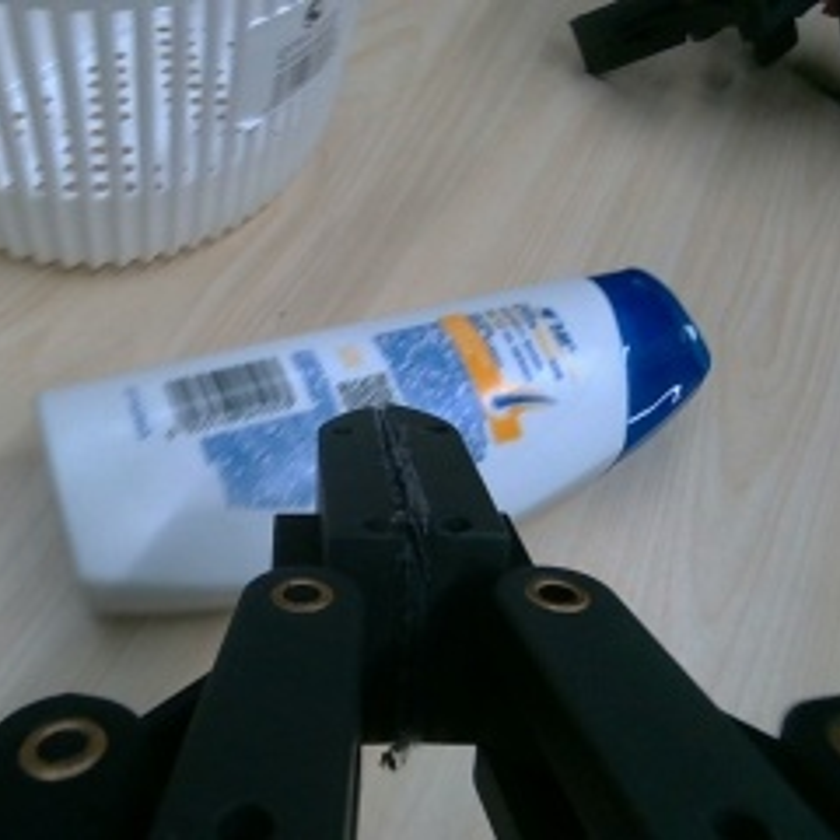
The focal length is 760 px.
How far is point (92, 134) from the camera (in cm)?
17.8
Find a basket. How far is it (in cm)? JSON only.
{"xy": [96, 127], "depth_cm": 17.7}
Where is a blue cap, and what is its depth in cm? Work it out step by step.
Pixel: (666, 358)
Edges: (644, 274), (667, 419)
Size in the image = √((667 - 644)² + (419 - 274)²) = 147 px
Real size ≈ 4.0 cm
Depth = focal length × real size / size in the image = 760 × 4.0 / 147 = 20.7 cm
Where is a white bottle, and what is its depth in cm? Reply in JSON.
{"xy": [558, 362], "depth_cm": 18.4}
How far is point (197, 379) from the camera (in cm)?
16.6
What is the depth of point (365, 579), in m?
0.079
